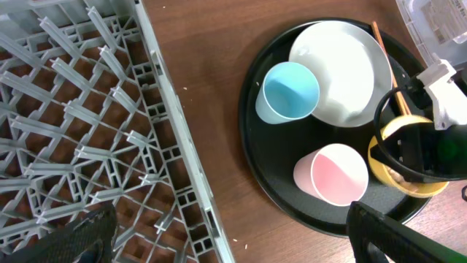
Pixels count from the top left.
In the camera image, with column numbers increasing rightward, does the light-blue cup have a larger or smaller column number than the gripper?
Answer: Larger
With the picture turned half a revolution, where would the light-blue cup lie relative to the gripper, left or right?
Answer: Left
